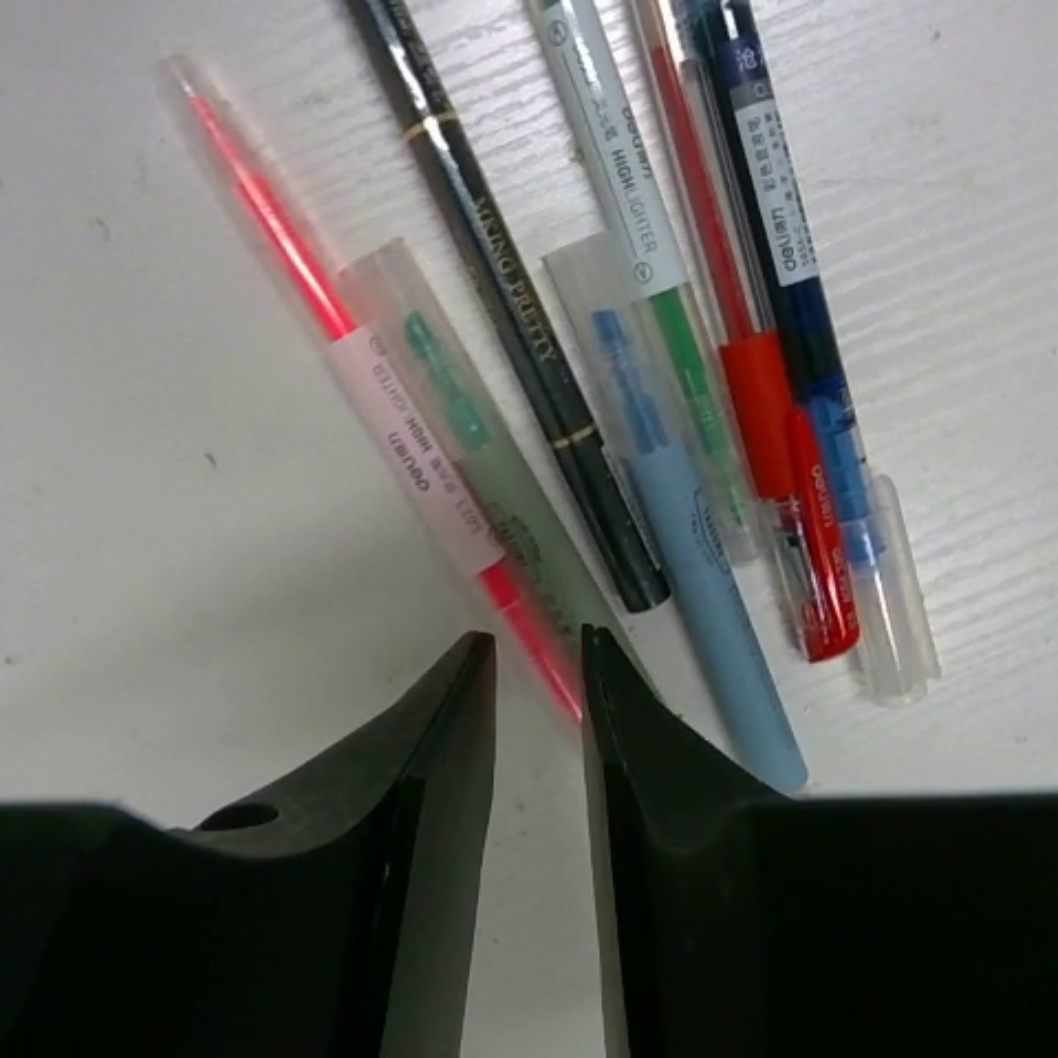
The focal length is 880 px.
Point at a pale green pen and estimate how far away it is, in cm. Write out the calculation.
Location: (428, 358)
Edges: (463, 472), (515, 443)
Apparent size = sqrt((515 - 463)^2 + (472 - 443)^2) = 60 px
Actual size: about 1.1 cm
Depth = focal length * actual size / apparent size = 880 * 1.1 / 60 = 16.1 cm
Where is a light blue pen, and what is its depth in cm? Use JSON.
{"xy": [616, 336], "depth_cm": 15.2}
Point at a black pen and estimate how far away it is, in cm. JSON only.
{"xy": [400, 56], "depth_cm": 14.4}
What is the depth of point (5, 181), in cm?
15.0
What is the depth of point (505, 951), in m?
0.194
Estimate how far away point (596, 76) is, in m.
0.141
